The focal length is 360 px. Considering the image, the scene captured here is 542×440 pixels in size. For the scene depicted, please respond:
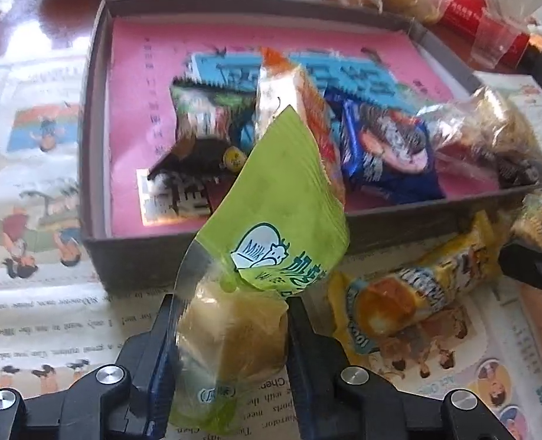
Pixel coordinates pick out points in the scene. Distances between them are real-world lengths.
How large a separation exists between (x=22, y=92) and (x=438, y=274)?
0.912 feet

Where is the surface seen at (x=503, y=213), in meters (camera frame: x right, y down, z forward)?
(0.151, -0.003, 0.202)

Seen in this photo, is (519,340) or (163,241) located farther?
(519,340)

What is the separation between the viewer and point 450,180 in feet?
0.659

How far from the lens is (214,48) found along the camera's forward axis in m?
0.259

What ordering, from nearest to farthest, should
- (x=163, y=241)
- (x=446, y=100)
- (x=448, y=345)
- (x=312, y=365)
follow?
(x=312, y=365), (x=163, y=241), (x=448, y=345), (x=446, y=100)

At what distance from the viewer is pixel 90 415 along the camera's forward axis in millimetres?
60

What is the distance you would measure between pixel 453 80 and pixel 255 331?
32.8cm

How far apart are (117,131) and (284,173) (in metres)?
0.137

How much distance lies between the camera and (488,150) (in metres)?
0.203

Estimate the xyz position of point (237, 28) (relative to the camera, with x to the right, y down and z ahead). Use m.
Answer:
(-0.027, -0.166, 0.285)

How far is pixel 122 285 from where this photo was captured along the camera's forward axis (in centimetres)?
13.8

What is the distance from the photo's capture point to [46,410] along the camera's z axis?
2.47 inches

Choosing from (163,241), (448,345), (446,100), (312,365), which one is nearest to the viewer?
(312,365)

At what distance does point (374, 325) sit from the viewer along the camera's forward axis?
13.0 centimetres

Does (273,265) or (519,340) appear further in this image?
(519,340)

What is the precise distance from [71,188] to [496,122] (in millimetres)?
258

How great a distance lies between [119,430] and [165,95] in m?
0.197

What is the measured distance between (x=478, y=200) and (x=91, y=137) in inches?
7.93

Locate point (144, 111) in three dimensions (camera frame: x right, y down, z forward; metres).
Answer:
(-0.074, -0.065, 0.200)

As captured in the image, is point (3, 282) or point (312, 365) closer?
point (312, 365)

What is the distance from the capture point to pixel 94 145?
155mm

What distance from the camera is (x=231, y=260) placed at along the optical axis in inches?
3.33
